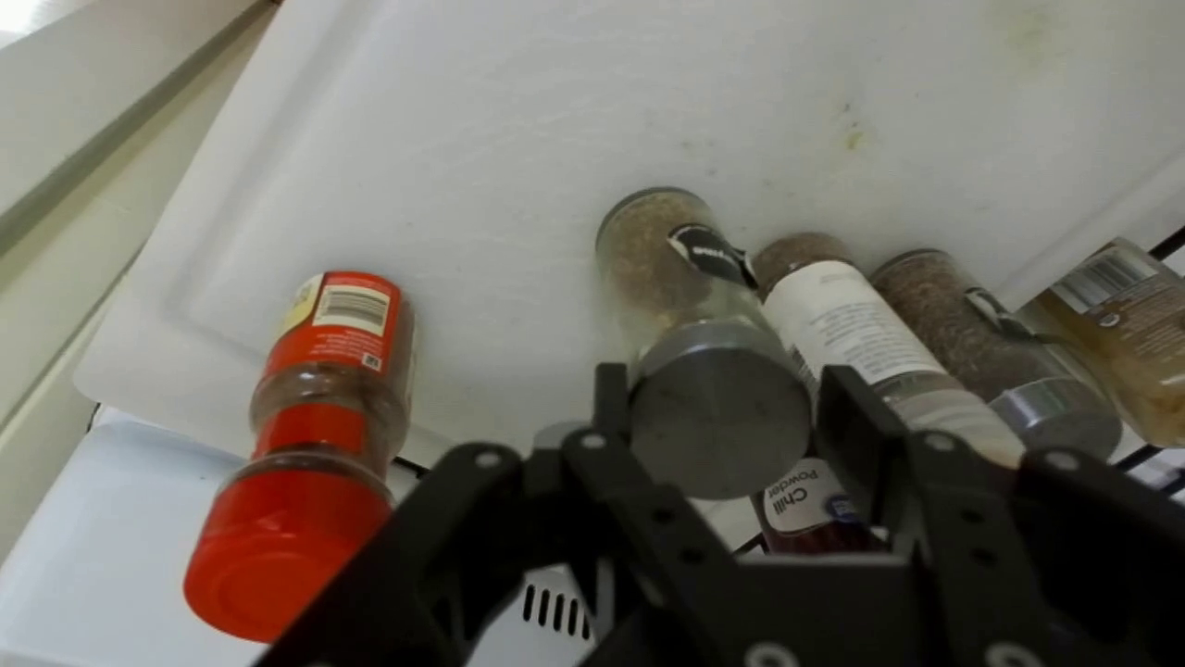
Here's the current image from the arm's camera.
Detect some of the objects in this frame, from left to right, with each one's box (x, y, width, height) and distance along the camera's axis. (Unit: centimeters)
plastic jar: [184, 271, 231, 371]; 18.3 cm
plastic jar: [596, 188, 214, 311]; 15.7 cm
red spice bottle: [752, 447, 132, 107]; 24.8 cm
plastic jar: [753, 233, 272, 235]; 21.2 cm
plastic jar: [871, 249, 251, 211]; 21.4 cm

